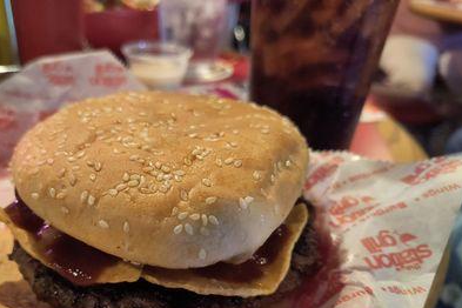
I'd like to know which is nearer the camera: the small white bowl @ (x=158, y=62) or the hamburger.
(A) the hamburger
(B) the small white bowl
A
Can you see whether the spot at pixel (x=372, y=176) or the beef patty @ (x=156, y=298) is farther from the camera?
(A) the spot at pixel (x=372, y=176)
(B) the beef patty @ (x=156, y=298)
A
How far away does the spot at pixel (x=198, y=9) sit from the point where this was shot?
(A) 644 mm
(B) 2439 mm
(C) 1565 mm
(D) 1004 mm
A
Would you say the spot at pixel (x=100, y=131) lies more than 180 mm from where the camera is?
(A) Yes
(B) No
A
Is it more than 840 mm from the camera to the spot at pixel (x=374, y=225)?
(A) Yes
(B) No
B
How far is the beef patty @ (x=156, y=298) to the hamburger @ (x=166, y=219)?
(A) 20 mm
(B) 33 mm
B
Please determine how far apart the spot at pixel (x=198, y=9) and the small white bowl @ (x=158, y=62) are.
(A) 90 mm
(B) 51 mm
A
